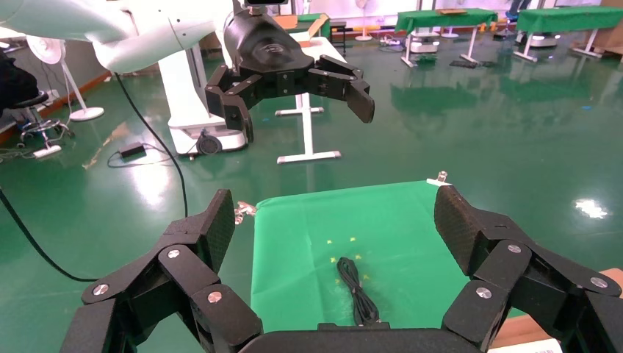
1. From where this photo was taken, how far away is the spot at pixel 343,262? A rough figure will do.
730 millimeters.
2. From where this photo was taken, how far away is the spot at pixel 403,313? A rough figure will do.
632 millimeters.
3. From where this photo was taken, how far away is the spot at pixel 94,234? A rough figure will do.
1588 millimeters.
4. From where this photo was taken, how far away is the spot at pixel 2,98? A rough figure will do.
2459 millimeters.
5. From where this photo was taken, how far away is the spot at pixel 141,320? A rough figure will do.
95 millimeters.
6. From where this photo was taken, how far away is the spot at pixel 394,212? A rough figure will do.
887 millimeters.
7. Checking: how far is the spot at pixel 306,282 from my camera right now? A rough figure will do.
700 millimeters.
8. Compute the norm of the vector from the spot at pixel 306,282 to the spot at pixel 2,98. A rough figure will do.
3089 millimeters.
